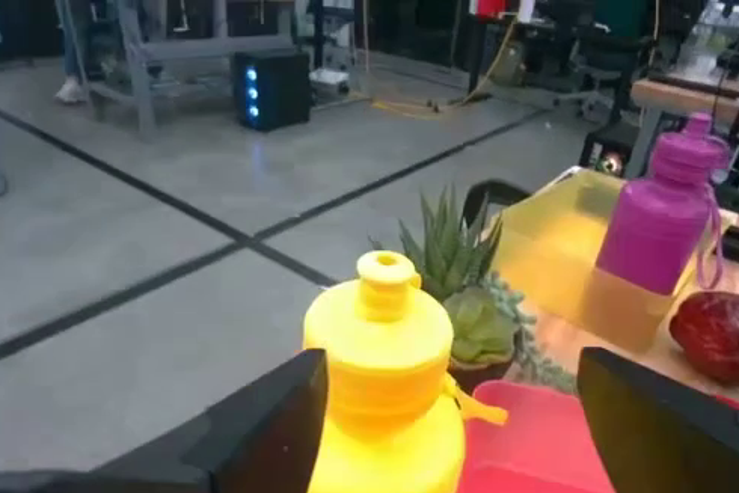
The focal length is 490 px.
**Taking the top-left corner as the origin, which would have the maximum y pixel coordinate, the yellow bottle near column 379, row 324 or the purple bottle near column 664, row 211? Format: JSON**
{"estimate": "the yellow bottle"}

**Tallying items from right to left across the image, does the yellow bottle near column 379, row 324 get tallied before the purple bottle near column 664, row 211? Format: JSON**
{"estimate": "no"}

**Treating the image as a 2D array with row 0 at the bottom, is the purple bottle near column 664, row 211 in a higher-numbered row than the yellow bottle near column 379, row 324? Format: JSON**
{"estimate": "yes"}

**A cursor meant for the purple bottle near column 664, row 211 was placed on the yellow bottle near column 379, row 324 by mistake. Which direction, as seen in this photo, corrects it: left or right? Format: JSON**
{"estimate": "right"}

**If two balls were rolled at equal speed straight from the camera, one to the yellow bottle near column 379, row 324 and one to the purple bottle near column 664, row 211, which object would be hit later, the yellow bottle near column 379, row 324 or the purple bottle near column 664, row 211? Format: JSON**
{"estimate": "the purple bottle"}

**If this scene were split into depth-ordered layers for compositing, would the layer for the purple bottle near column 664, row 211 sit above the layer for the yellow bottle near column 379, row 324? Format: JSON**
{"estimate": "no"}

